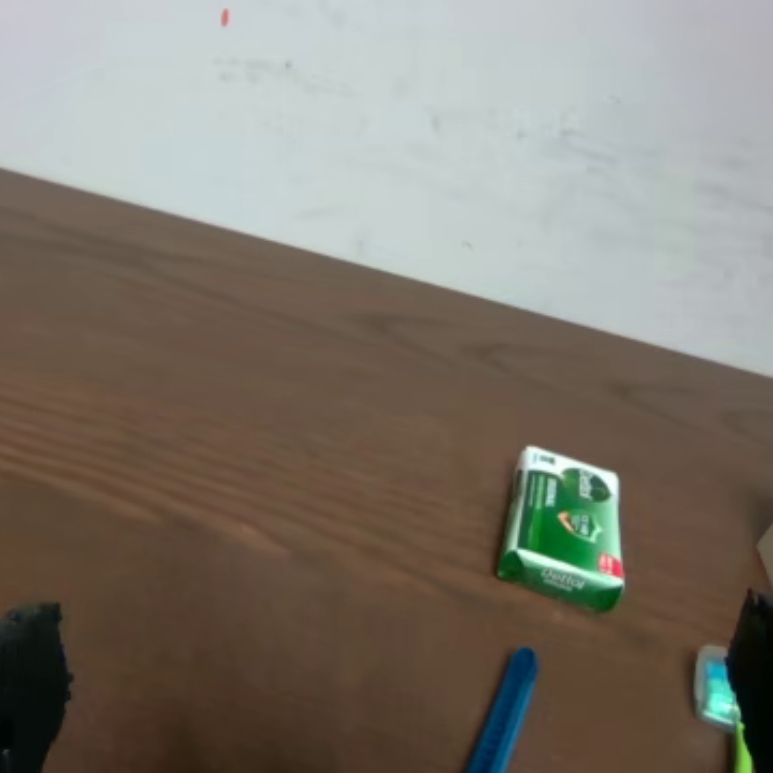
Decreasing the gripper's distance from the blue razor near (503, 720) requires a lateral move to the right.
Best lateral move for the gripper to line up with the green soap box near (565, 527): right.
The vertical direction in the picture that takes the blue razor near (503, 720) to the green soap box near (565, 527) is up.
